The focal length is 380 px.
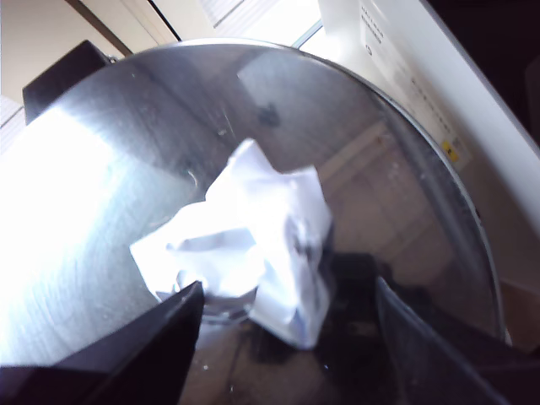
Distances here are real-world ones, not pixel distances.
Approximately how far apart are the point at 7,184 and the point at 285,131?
16.6cm

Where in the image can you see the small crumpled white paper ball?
[245,245]

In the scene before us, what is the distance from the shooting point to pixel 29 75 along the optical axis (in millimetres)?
338

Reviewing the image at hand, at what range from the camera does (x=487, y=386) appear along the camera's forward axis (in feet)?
0.239

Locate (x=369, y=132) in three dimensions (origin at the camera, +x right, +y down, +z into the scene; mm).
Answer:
(43, -38, 184)

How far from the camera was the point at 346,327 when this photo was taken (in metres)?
0.172

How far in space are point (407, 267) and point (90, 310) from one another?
0.525 feet

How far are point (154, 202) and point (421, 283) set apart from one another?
0.450ft

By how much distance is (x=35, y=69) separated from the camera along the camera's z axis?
0.337 m

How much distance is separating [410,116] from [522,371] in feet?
0.457

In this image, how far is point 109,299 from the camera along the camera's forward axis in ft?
0.651

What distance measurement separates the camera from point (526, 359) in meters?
0.077

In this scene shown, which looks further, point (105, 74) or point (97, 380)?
point (105, 74)

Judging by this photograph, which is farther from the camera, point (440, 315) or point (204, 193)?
point (204, 193)

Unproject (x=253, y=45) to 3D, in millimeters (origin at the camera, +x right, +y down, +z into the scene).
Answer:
(-14, -89, 206)

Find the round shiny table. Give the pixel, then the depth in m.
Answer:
(102,177), 0.211 m

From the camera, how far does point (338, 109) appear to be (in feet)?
0.619

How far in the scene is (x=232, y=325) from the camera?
7.17 inches
